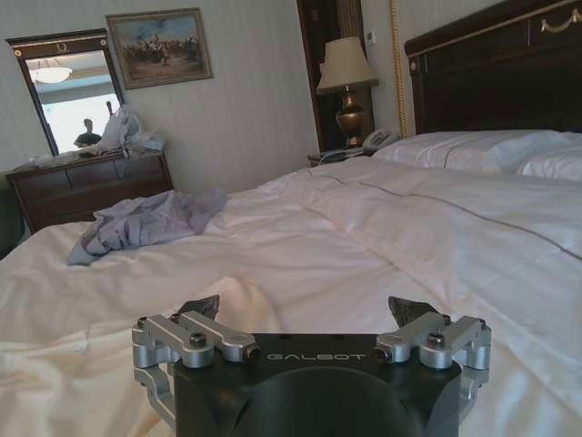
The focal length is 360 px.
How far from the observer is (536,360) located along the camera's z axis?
0.38m

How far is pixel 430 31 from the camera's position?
6.045 feet

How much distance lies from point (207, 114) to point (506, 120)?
8.612 feet

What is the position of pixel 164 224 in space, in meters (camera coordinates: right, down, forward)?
(-0.396, 0.011, 1.144)

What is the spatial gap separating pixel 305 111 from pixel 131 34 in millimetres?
1741

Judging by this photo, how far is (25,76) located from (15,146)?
1.931 feet

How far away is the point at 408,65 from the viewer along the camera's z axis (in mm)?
2135

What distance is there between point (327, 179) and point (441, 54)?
42.61 inches

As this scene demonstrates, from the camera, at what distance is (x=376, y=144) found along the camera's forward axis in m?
2.22

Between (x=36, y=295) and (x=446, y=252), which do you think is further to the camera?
(x=36, y=295)

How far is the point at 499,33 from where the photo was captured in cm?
148.6

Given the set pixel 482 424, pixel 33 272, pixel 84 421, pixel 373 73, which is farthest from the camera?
pixel 373 73

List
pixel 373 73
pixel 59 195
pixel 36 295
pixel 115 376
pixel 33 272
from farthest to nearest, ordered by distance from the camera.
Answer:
pixel 59 195
pixel 373 73
pixel 33 272
pixel 36 295
pixel 115 376

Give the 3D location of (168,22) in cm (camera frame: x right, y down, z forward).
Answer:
(-106.2, -177.6, 316.2)

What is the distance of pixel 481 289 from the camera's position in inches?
19.08

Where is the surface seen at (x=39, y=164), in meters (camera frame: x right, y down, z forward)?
(-1.968, -0.449, 2.803)

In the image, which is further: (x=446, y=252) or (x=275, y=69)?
(x=275, y=69)

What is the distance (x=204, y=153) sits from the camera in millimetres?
3510

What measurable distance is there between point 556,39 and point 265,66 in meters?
2.65

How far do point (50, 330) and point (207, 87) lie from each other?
312.3cm

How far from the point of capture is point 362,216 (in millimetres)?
870

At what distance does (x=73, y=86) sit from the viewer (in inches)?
119.31

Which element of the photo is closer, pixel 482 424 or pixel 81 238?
pixel 482 424
